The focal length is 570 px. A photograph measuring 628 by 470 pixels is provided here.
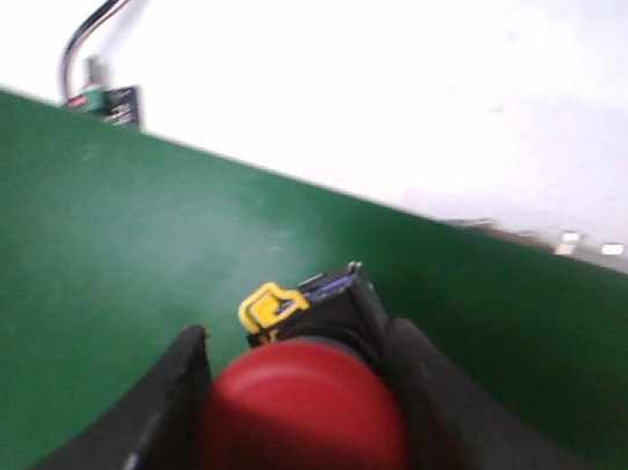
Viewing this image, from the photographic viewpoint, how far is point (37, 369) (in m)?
0.216

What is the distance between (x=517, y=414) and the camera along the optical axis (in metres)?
0.203

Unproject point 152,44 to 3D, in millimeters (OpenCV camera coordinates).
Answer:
(-81, -95, 283)

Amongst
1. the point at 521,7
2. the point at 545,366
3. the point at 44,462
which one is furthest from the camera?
the point at 521,7

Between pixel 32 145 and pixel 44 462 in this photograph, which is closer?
pixel 44 462

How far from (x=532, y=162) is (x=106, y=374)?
205 millimetres

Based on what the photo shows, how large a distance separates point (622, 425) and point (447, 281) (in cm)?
7.4

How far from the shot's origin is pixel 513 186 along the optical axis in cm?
27.0

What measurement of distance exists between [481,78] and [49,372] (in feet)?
0.734

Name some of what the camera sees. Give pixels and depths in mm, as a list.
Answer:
- red button [306,421]: 89 mm

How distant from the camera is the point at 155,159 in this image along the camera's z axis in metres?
0.211

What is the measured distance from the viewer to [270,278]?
0.209 meters

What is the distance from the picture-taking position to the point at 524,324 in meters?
0.202

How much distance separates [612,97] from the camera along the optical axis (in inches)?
10.49

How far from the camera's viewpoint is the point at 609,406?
0.201 meters

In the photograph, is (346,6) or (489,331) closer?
(489,331)

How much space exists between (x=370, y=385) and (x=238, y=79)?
217 mm

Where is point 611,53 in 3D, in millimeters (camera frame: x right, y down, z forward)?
(135, -83, 266)
